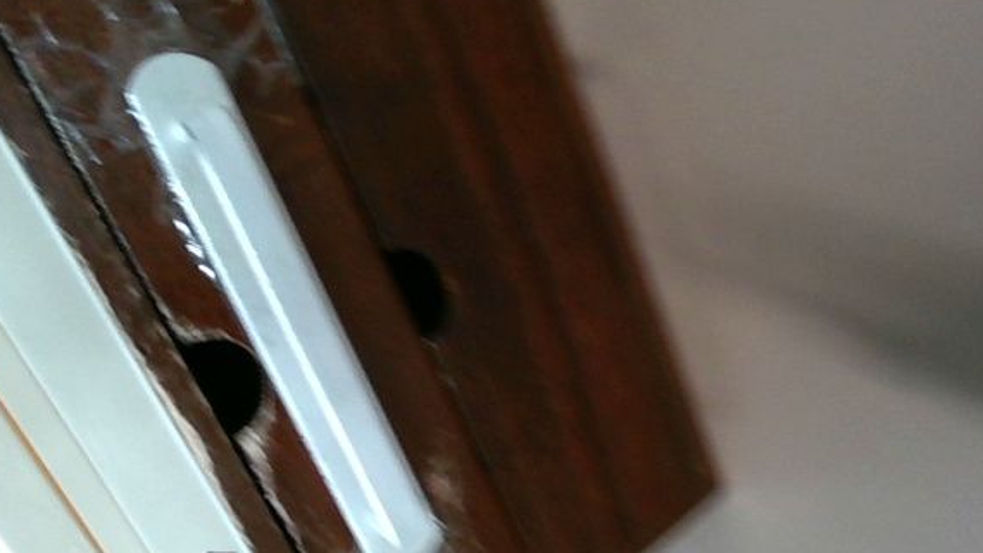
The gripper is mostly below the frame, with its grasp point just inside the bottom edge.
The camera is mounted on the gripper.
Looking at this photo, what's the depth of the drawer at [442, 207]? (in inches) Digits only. 10.7
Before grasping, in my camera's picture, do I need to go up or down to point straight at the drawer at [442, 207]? up
